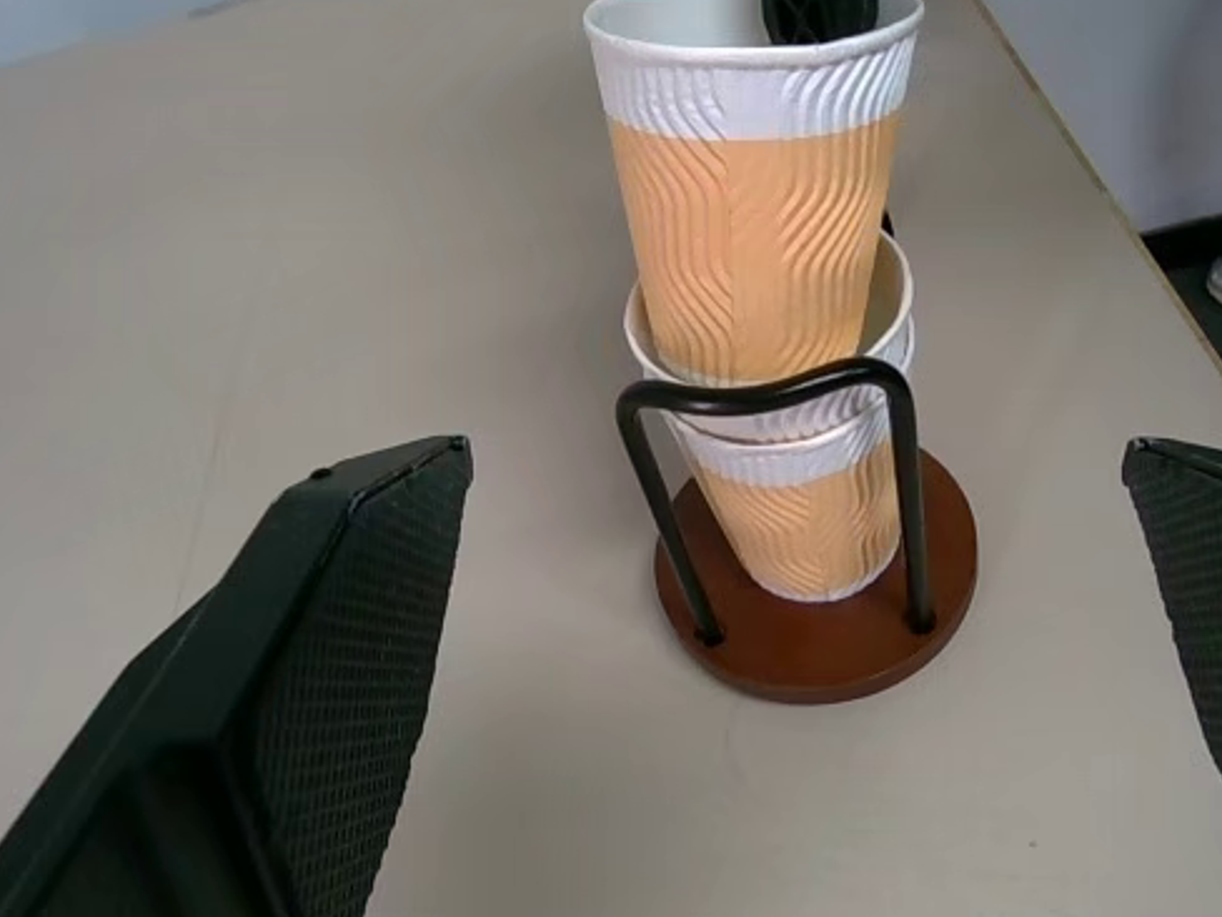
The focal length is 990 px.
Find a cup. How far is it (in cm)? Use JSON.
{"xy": [752, 144], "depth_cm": 18.6}
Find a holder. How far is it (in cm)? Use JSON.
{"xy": [847, 650], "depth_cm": 28.1}
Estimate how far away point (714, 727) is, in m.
0.284
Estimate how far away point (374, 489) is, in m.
0.081
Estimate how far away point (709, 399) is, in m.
0.210
